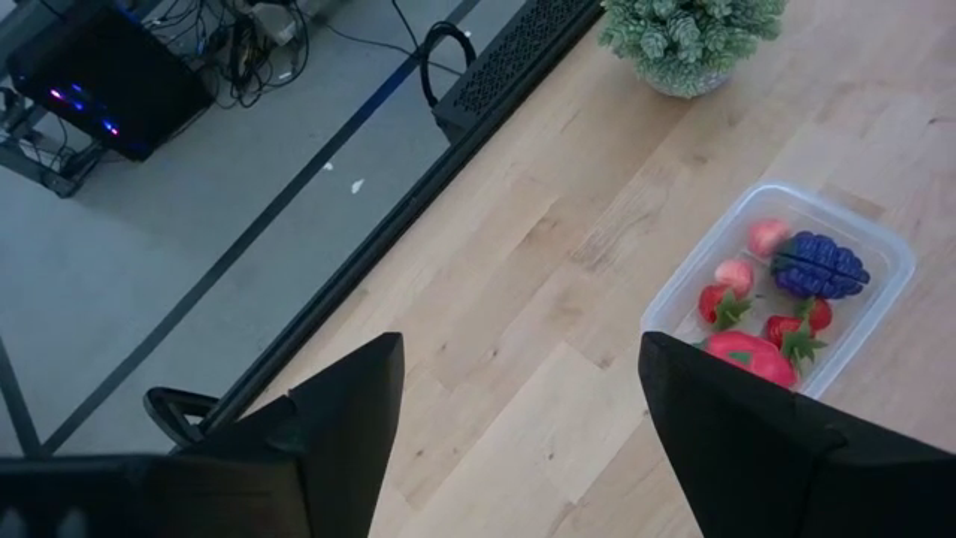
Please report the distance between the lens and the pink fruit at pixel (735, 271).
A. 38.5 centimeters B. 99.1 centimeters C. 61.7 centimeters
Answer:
A.
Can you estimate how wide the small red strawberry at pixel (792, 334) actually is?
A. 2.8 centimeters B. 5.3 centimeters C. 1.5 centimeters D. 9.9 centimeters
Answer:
A.
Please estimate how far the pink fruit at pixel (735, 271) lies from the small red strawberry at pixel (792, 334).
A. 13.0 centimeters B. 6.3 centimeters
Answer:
B.
